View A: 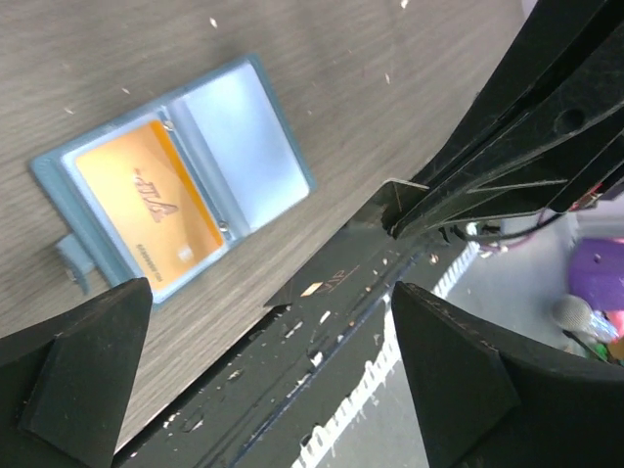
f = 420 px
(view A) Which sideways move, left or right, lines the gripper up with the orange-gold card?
left
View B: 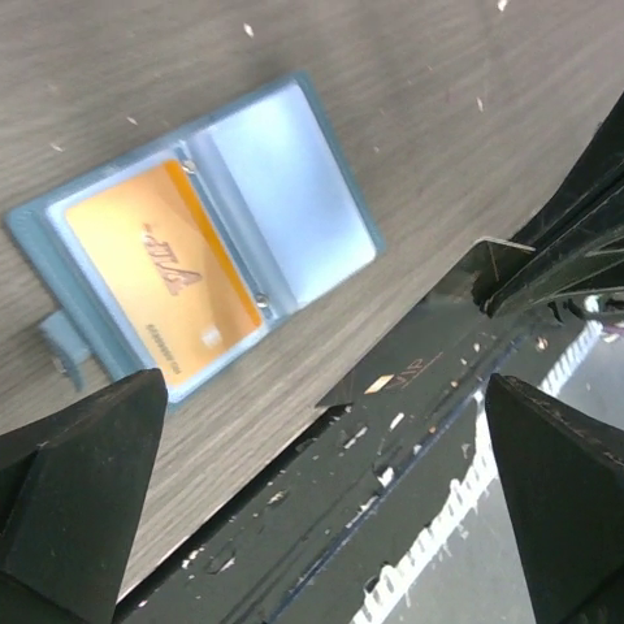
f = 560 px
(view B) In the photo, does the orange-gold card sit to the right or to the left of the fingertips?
left
